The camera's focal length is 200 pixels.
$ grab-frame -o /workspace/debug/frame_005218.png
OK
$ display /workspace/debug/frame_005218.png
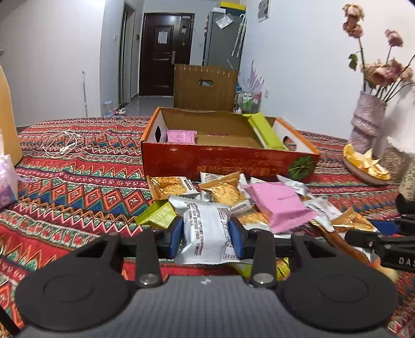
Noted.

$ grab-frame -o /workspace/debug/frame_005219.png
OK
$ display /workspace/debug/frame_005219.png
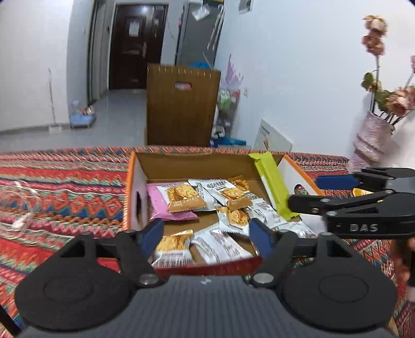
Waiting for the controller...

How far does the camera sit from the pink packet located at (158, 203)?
308 millimetres
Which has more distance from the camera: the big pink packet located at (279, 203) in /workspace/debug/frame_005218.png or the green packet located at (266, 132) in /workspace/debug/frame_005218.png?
the green packet
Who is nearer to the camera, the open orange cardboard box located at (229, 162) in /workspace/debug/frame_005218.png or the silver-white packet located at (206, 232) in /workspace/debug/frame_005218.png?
the silver-white packet
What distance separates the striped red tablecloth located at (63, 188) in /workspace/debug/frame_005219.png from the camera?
312 millimetres
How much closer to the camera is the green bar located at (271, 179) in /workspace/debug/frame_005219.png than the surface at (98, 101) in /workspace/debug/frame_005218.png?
1967 millimetres
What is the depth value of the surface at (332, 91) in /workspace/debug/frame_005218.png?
904 millimetres
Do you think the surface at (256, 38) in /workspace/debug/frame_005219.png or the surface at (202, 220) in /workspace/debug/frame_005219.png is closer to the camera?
the surface at (202, 220) in /workspace/debug/frame_005219.png
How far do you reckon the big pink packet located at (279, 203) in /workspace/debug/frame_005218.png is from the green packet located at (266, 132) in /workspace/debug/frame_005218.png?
274 millimetres
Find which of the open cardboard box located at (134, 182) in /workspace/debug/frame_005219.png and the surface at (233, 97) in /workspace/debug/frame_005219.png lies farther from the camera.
the surface at (233, 97) in /workspace/debug/frame_005219.png
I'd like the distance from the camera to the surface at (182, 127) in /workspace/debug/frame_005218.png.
511 millimetres
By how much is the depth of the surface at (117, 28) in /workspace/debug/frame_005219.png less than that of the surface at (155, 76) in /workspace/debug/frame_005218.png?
1075 millimetres
